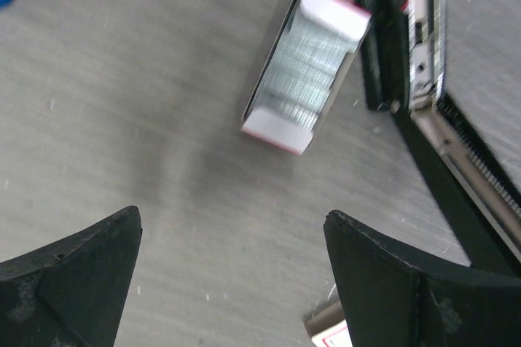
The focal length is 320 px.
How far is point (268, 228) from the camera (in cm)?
19.7
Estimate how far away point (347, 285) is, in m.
0.12
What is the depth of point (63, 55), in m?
0.15
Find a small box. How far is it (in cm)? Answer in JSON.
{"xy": [324, 25], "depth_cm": 14.7}
